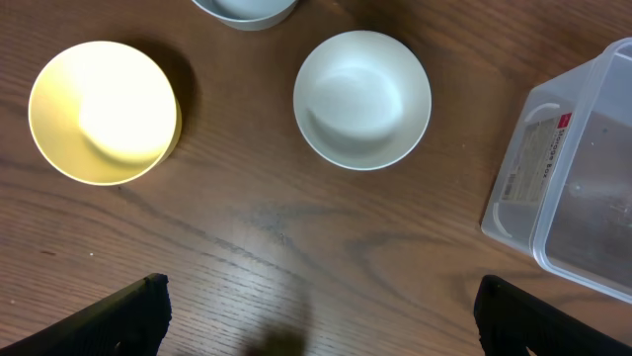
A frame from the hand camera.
* **the yellow bowl near (104, 110) distance (gripper tips):** 30.8 centimetres
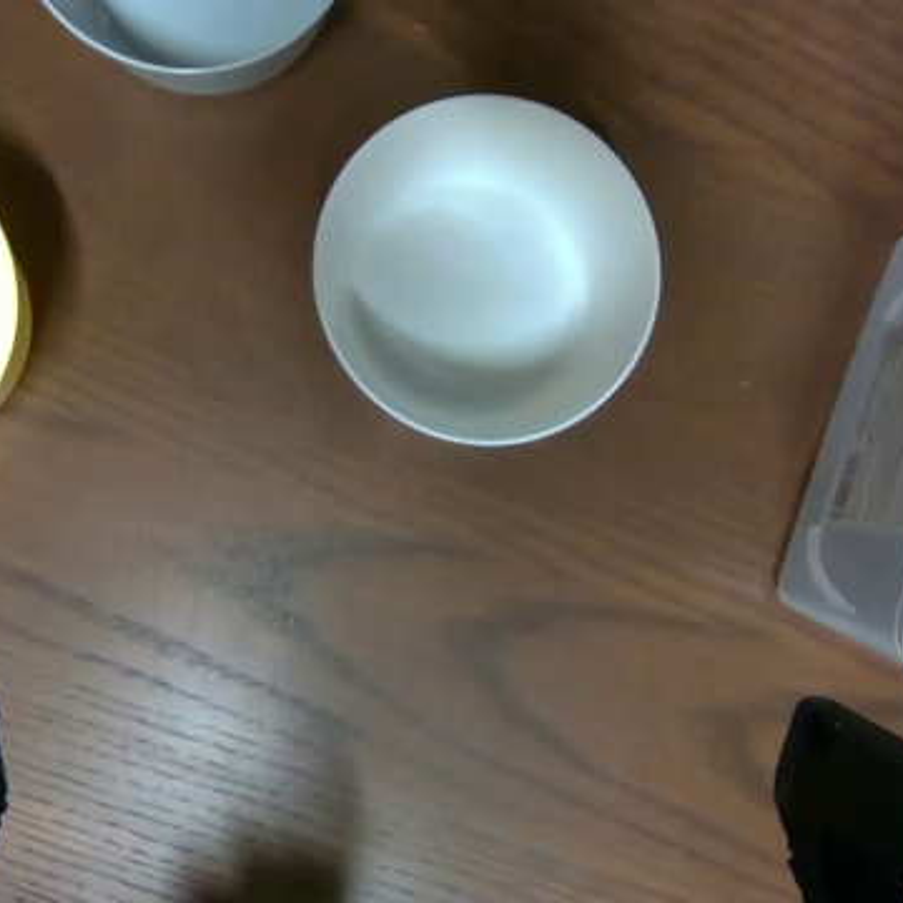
* **the white bowl near (487, 237) distance (gripper tips):** 25.9 centimetres
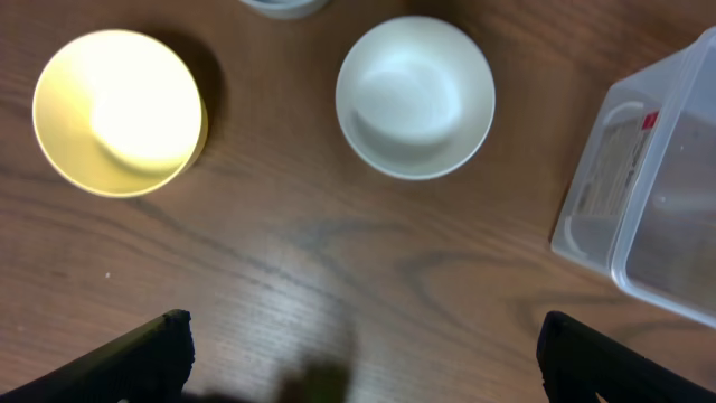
* **the yellow bowl near (120, 122) distance (gripper tips):** 30.5 centimetres
